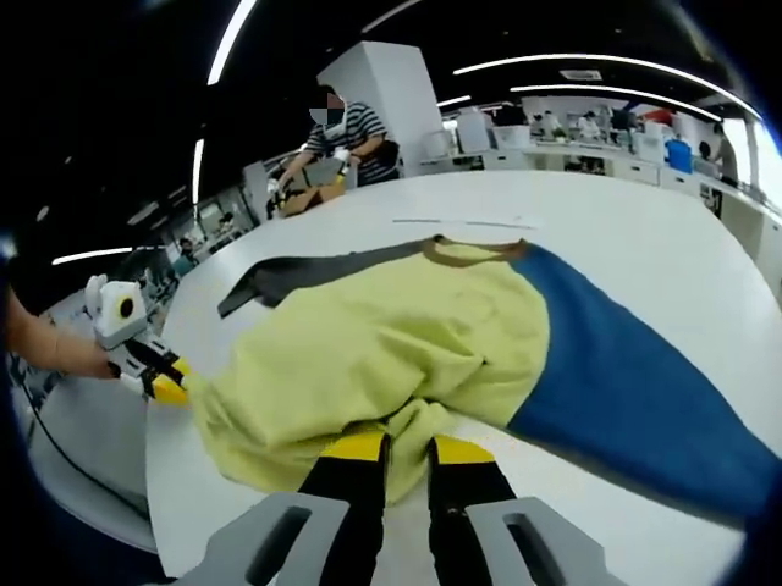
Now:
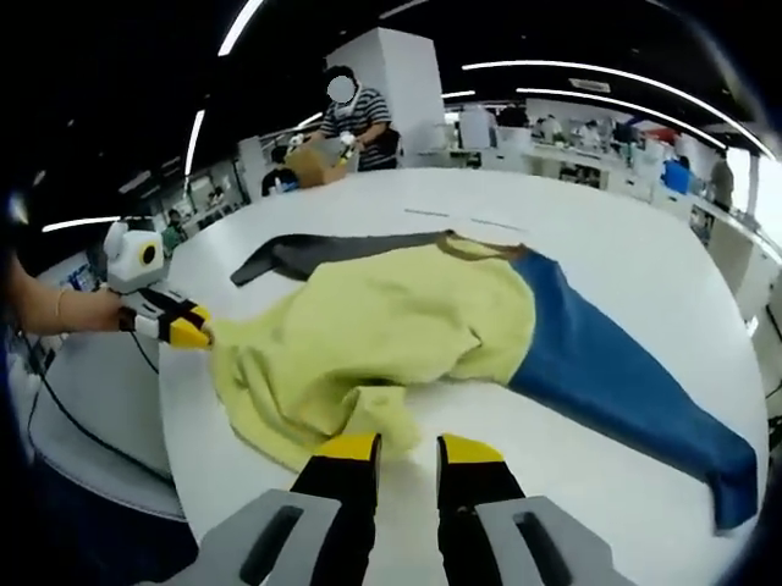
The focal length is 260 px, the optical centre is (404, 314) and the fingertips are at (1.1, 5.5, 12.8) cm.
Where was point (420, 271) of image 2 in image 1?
[404, 285]
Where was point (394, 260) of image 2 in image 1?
[374, 276]
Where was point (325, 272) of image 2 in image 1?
[297, 298]
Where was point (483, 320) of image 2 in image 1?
[482, 335]
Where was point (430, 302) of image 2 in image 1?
[416, 320]
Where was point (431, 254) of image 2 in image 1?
[417, 264]
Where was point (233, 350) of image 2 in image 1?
[211, 394]
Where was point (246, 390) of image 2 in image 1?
[225, 431]
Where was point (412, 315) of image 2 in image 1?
[396, 337]
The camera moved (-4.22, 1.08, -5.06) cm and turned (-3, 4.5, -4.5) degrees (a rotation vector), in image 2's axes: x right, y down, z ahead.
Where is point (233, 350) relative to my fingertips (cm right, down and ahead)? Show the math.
In image 1: (211, 394)
Lens distortion: too large to triangulate
Estimated depth ≈ 21.3 cm
Right of the camera ≈ -16.7 cm
Down from the camera ≈ 3.6 cm
Offset = (right, down, depth) − fingertips = (-16.7, 3.6, 21.3) − (1.1, 5.5, 12.8) = (-17.8, -1.9, 8.5) cm
Would closing now pinch that exact spot? no
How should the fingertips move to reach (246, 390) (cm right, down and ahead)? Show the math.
In image 1: (225, 431)
Lens distortion: too large to triangulate
Estimated depth ≈ 19.7 cm
Right of the camera ≈ -14.3 cm
Down from the camera ≈ 6.9 cm
Offset = (right, down, depth) − fingertips = (-14.3, 6.9, 19.7) − (1.1, 5.5, 12.8) = (-15.4, 1.4, 6.9) cm
Would closing now pinch that exact spot? no
